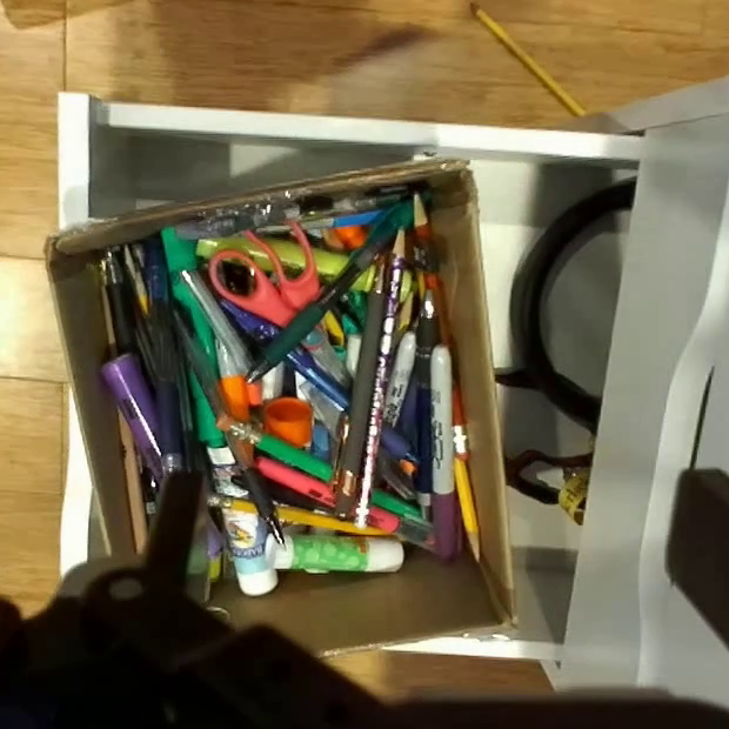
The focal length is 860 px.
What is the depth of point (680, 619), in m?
0.412
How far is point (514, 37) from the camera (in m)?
0.914
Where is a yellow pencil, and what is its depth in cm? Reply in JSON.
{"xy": [494, 28], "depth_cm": 90.9}
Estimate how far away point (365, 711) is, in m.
0.085
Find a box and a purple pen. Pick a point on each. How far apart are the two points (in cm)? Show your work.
Box: pixel (338, 610), depth ≈ 48.4 cm
Purple pen: pixel (124, 378), depth ≈ 44.3 cm
Difference across the image ≈ 17.1 cm
Depth difference = 48.4 - 44.3 = 4.1 cm
Straight-line distance = sqrt(difference across the image^2 + depth difference^2) = sqrt(17.1^2 + 4.1^2) = 17.6 cm
